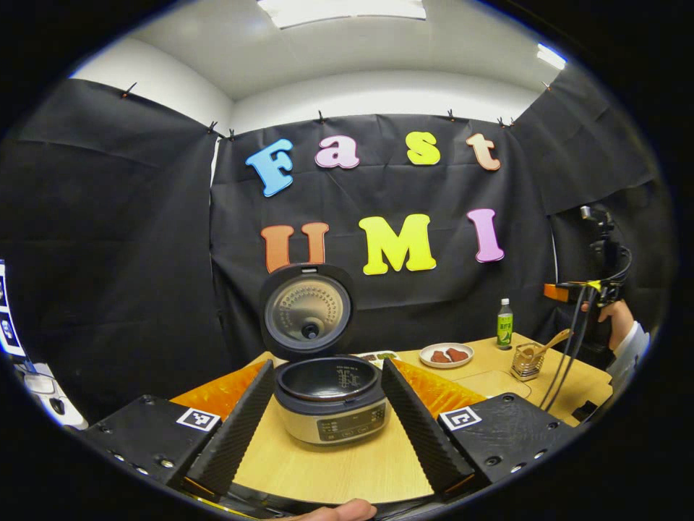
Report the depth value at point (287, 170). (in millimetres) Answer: 1027 mm, roughly.
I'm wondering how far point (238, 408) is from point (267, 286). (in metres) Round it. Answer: approx 0.37 m
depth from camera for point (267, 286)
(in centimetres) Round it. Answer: 43 cm or so.
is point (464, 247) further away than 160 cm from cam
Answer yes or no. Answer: No.
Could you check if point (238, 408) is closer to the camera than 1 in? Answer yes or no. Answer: No.
